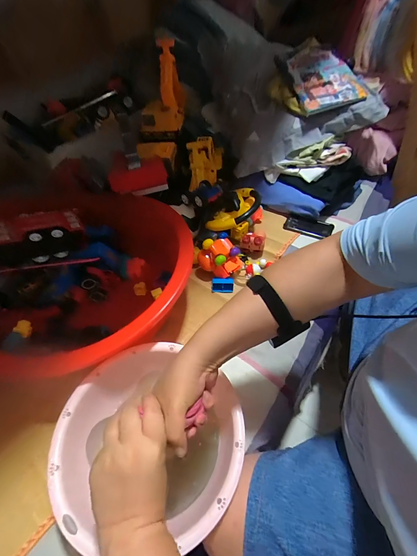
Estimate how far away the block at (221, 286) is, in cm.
70.4
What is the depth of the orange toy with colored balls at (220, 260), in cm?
71.3
